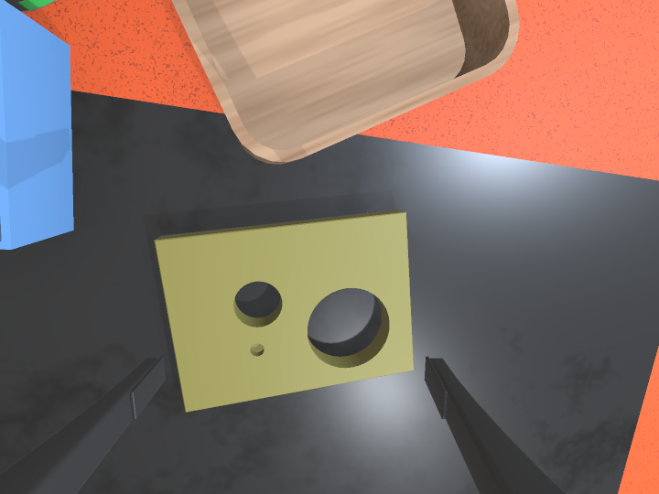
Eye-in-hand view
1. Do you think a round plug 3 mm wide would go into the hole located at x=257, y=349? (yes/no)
yes
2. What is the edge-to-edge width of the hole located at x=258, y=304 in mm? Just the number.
24
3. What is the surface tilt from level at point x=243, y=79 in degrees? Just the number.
0
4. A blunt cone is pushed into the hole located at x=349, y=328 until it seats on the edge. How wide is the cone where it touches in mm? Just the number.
45
